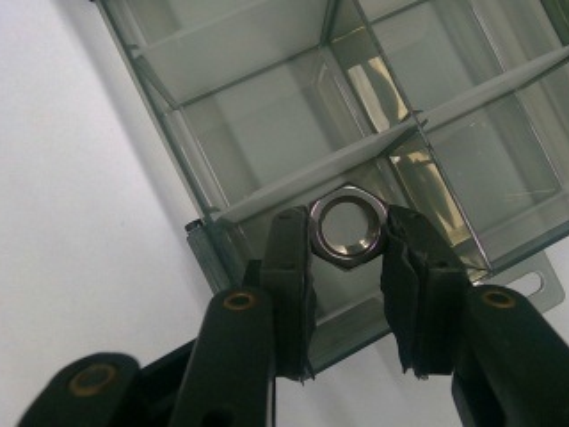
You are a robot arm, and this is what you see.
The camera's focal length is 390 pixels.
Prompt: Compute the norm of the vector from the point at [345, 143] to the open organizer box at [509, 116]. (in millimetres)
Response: The distance from the point at [345, 143] to the open organizer box at [509, 116] is 68 mm.

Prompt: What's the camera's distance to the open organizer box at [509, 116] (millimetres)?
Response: The camera sees the open organizer box at [509, 116] at a depth of 149 mm.

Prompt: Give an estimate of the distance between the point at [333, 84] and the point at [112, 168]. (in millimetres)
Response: The vector from the point at [333, 84] to the point at [112, 168] has a length of 88 mm.

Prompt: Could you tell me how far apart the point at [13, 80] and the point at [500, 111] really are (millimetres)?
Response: The point at [13, 80] and the point at [500, 111] sit about 186 mm from each other.

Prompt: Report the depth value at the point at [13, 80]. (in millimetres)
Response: The depth of the point at [13, 80] is 147 mm.

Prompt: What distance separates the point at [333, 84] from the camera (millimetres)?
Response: In this image, the depth of the point at [333, 84] is roughly 149 mm.

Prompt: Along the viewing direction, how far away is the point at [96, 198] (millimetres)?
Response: The distance from the camera to the point at [96, 198] is 146 mm.

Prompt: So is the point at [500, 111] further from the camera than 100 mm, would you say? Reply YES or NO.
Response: YES

